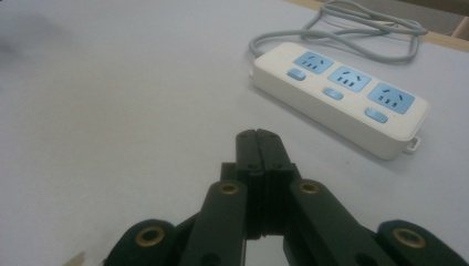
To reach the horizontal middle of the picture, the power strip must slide left.
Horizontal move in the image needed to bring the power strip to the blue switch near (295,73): left.
